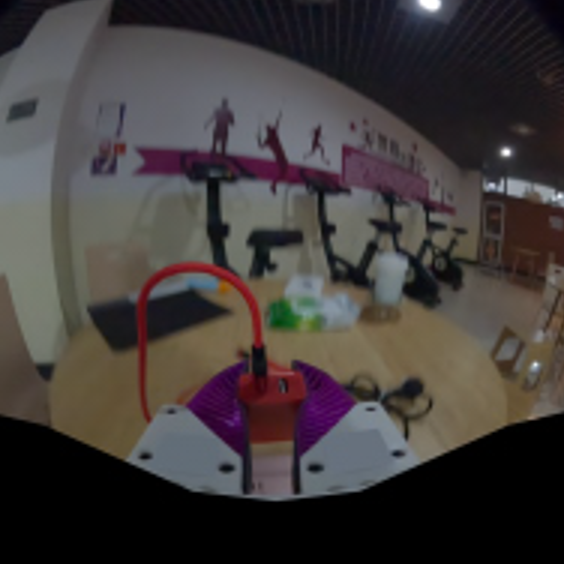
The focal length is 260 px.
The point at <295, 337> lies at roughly fifty-four centimetres from the camera.
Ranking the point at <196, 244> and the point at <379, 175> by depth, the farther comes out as the point at <379, 175>.
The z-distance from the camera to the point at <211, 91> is one hundred seventy centimetres.
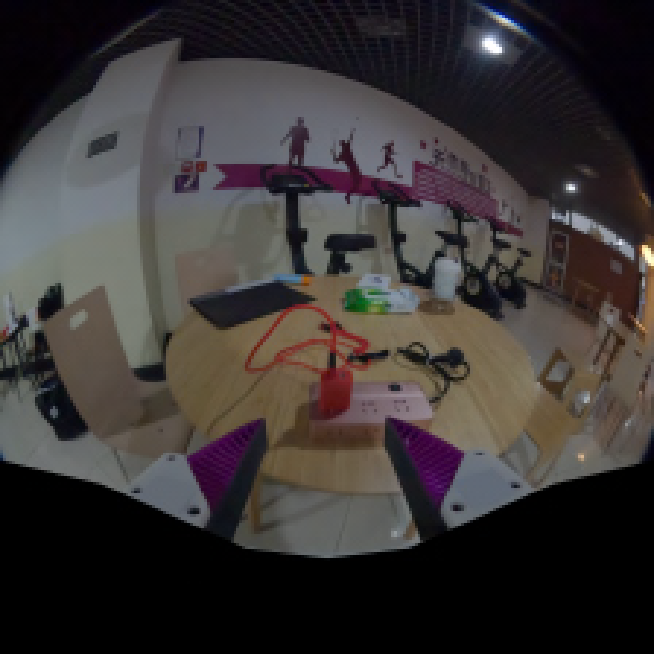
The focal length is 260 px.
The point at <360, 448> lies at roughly twenty-eight centimetres from the camera.
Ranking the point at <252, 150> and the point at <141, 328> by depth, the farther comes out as the point at <252, 150>.
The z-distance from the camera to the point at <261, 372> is forty-two centimetres.
